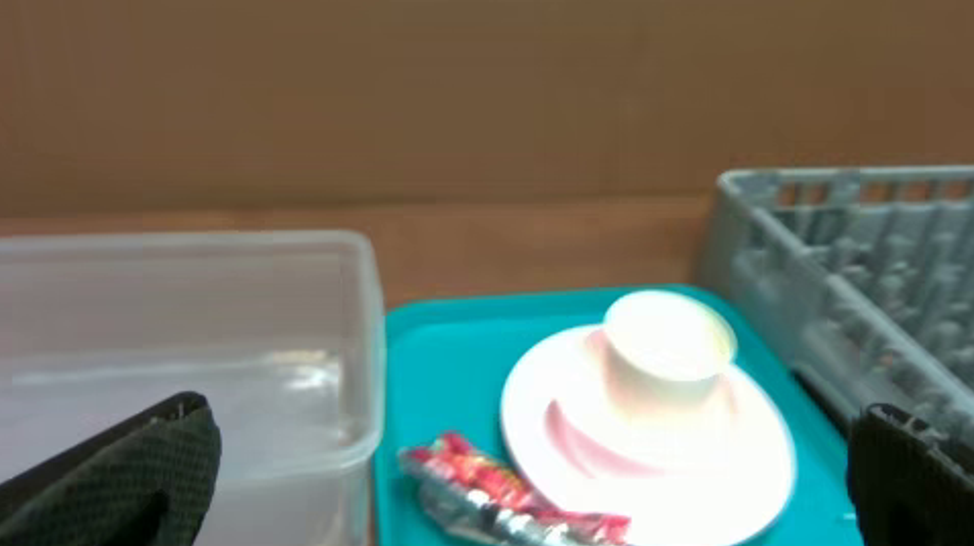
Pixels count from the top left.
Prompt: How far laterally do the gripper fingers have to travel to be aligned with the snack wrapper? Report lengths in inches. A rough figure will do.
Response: About 1 in left.

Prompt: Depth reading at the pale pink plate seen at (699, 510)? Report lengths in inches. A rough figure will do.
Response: 15 in from the camera.

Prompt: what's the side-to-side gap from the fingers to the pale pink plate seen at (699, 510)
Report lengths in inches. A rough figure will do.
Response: Approximately 4 in right.

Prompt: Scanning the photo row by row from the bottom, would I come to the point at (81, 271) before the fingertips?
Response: No.

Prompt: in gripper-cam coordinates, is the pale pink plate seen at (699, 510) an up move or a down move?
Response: Direction: down.

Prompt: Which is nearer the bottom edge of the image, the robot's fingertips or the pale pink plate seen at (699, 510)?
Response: The pale pink plate seen at (699, 510) is nearer the bottom of the image than the robot's fingertips.

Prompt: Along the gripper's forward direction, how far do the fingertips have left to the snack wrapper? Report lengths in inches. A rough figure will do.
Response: 7 in or so.

